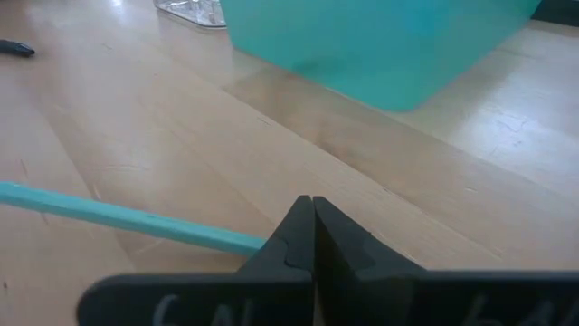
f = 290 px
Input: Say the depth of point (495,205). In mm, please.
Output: 118
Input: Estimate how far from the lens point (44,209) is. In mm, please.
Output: 109
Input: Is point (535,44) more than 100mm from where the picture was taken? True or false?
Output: True.
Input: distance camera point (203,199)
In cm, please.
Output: 12.2
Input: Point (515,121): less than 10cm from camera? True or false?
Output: False.
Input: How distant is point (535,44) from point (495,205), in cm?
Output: 20.3
